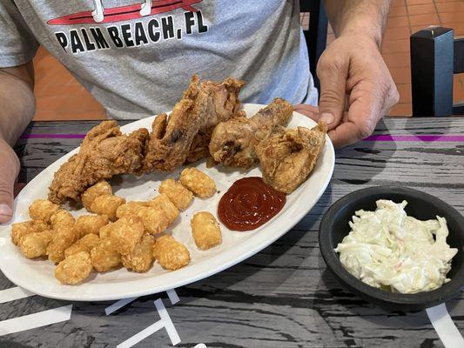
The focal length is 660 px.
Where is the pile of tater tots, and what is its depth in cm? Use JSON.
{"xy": [117, 229], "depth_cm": 51.8}
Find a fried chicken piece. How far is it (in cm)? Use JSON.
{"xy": [98, 160], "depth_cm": 59.3}
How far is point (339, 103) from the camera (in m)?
0.60
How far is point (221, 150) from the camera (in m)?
0.58
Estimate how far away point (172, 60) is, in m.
0.72
